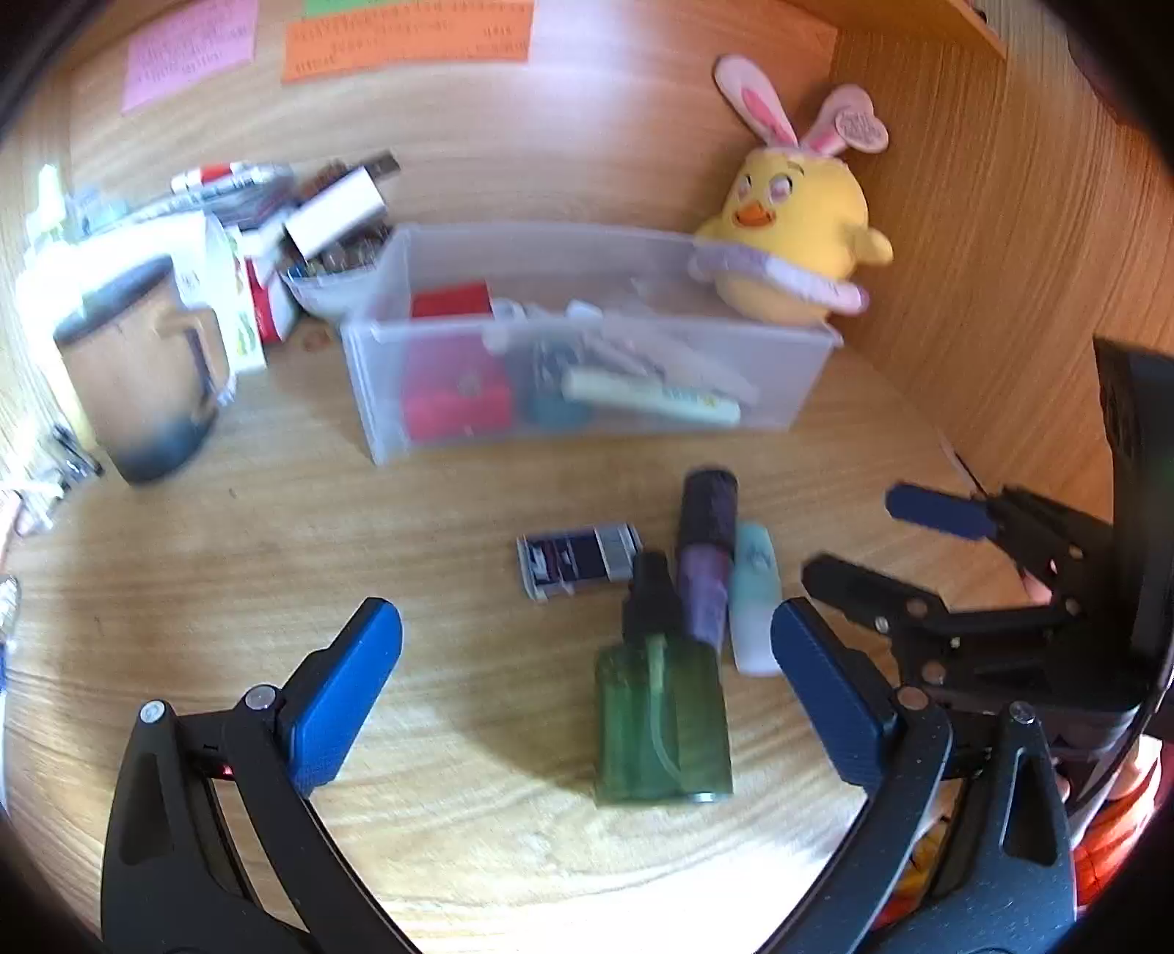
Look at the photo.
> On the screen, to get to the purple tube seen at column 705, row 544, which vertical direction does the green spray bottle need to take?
Up.
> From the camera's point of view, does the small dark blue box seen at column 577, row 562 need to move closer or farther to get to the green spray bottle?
Closer.
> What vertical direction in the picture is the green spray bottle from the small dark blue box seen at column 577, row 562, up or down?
Down.
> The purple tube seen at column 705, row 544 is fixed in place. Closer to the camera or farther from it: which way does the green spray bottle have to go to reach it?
Farther.
